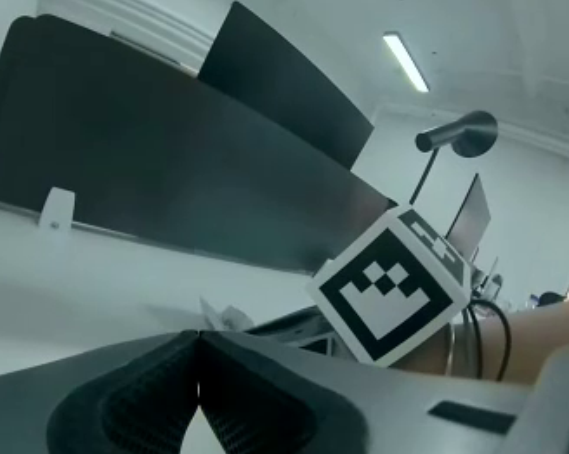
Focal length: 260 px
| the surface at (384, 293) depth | 6.0 inches |
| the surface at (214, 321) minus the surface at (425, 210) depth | -147.7 inches |
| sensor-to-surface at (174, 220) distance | 14.5 inches |
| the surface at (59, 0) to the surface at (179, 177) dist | 132.5 inches |
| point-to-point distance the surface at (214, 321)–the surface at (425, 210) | 172.3 inches |
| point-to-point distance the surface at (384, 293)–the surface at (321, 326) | 2.3 inches |
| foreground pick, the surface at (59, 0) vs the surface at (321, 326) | The surface at (321, 326) |
